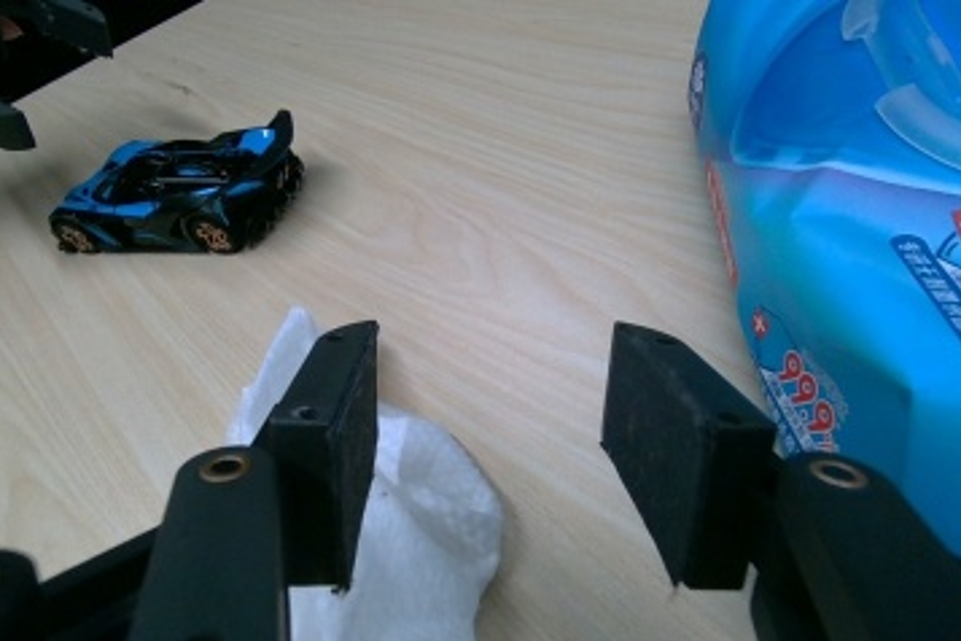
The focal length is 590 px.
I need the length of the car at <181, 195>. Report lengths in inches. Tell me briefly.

Probably 5.0 inches.

